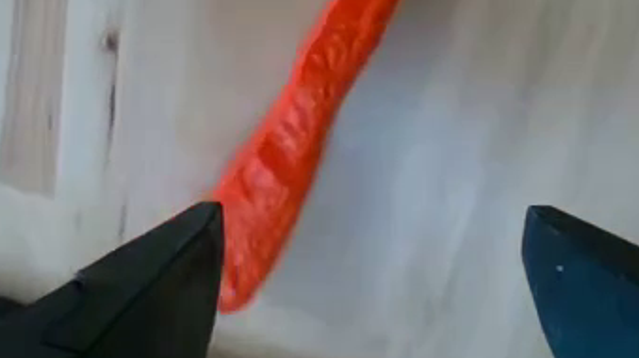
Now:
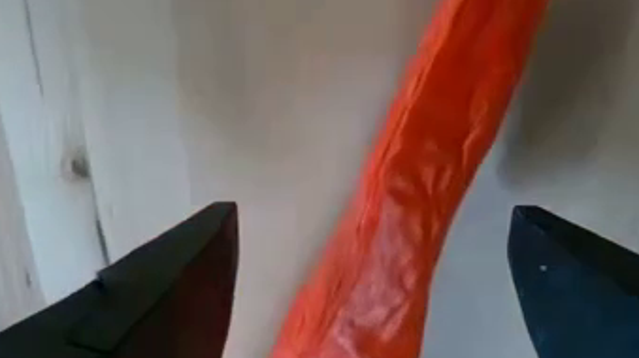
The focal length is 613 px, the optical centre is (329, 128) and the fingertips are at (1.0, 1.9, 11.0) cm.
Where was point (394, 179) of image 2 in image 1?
[311, 57]
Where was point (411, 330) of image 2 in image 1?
[308, 162]
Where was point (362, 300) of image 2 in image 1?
[282, 131]
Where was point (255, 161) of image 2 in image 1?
[226, 57]
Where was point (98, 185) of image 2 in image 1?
[121, 58]
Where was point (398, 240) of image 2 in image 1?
[308, 95]
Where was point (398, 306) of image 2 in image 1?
[302, 141]
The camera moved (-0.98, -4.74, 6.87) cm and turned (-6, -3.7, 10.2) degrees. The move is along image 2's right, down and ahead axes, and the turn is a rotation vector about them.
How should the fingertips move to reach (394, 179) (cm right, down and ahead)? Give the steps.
Same point in image 1: (311, 57)
Lens distortion: small
With the camera's turn undone = (311, 57) rotated by (6, 3.7, -10.2) degrees = (332, -8)
Parallax in y = -8 - 179 = -187 px
Pixels from centre = -8 - 128 = -136 px
Depth = (focal length * move down - pixels from centre * move ahead) / parallax = (613 * (-4.74) - (-136) * 6.87) / (-187) = (-2905.62 - (-934.32)) / (-187) = -1971.3 / (-187) = 10.5 cm
Right of the camera = (x - centre x) * depth / focal length = (394 - 329) * 10.5 / 613 = 1.1 cm
Down from the camera = (y - centre y) * depth / focal length = (179 - 128) * 10.5 / 613 = 0.9 cm
Offset = (right, down, depth) - fingertips = (1.1, 0.9, 10.5) - (1.0, 1.9, 11.0) = (0.1, -1.0, -0.5) cm
Between the fingers? maybe
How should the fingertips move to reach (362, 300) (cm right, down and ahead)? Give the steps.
Same point in image 1: (282, 131)
Lens distortion: small
With the camera's turn undone = (282, 131) rotated by (6, 3.7, -10.2) degrees = (317, 72)
Parallax in y = 72 - 300 = -228 px
Pixels from centre = 72 - 128 = -56 px
Depth = (focal length * move down - pixels from centre * move ahead) / parallax = (613 * (-4.74) - (-56) * 6.87) / (-228) = (-2905.62 - (-384.72)) / (-228) = -2520.9 / (-228) = 11.1 cm
Right of the camera = (x - centre x) * depth / focal length = (362 - 329) * 11.1 / 613 = 0.6 cm
Down from the camera = (y - centre y) * depth / focal length = (300 - 128) * 11.1 / 613 = 3.1 cm
Offset = (right, down, depth) - fingertips = (0.6, 3.1, 11.1) - (1.0, 1.9, 11.0) = (-0.4, 1.2, 0.1) cm
Between the fingers? maybe
